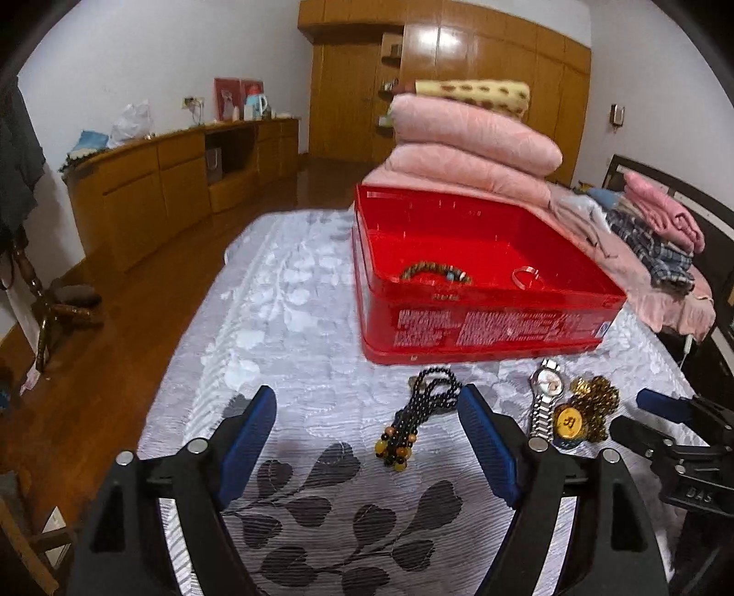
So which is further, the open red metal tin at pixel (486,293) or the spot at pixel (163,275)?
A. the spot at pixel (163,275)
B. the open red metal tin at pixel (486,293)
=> A
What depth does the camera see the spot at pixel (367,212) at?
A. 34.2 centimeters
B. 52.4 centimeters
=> A
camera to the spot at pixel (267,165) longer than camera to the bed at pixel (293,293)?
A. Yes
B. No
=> A
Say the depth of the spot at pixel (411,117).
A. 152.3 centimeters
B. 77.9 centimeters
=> B
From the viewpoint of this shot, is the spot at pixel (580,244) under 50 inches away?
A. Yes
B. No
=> A
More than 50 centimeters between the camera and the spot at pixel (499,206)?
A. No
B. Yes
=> A
